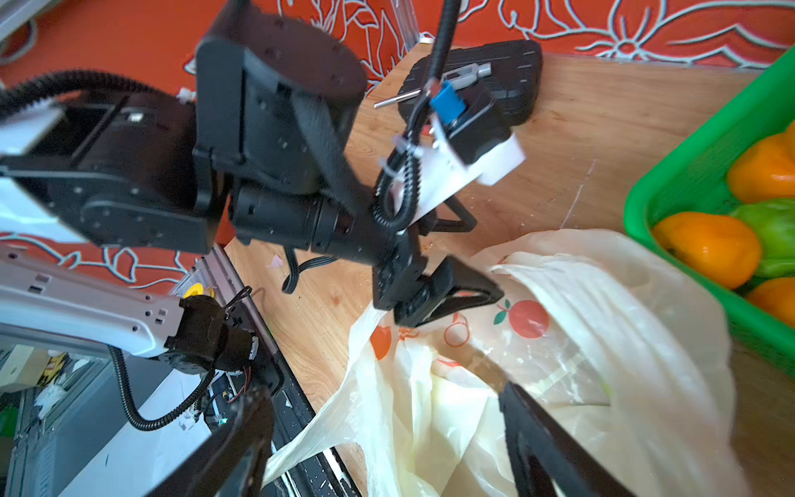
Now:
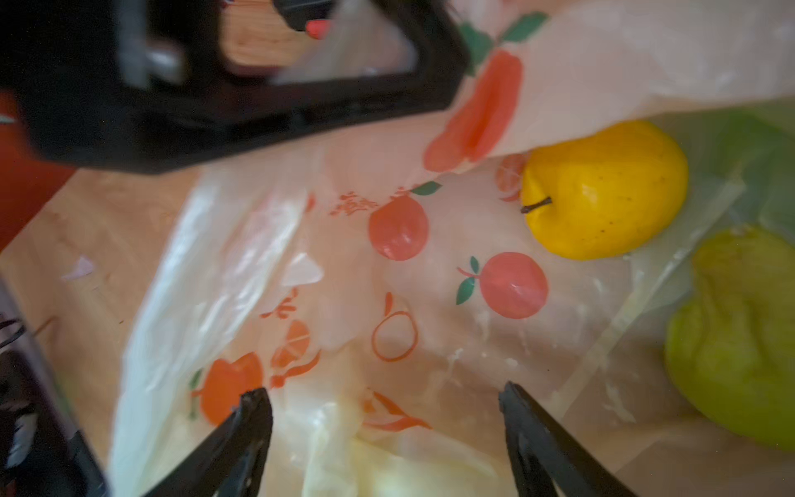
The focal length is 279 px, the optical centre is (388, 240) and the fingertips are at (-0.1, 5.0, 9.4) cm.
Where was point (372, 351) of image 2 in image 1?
[443, 339]
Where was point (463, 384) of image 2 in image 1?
[490, 366]
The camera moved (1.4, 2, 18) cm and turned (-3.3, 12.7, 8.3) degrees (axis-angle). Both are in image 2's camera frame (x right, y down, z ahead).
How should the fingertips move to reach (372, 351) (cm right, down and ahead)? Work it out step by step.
Match in image 1: (443, 339)
Lens distortion: small, but non-square pixels can throw off triangulation
Depth by eye ≈ 20.2 cm
Right of the camera ≈ -1.2 cm
Down from the camera ≈ 7.5 cm
From the fingertips = (right, down, depth) − fingertips = (-1.2, 7.5, 20.2) − (-0.1, 5.0, 9.4) = (-1.1, 2.5, 10.8) cm
Would closing now pinch that exact spot? no
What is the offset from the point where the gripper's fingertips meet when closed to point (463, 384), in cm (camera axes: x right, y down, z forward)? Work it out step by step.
Match in image 1: (490, 366)
Lens distortion: small, but non-square pixels can throw off triangulation
Depth by eye ≈ 18.0 cm
Right of the camera ≈ 4.8 cm
Down from the camera ≈ 8.7 cm
From the fingertips = (right, down, depth) − fingertips = (4.8, 8.7, 18.0) − (-0.1, 5.0, 9.4) = (4.9, 3.7, 8.6) cm
Would closing now pinch that exact spot? no
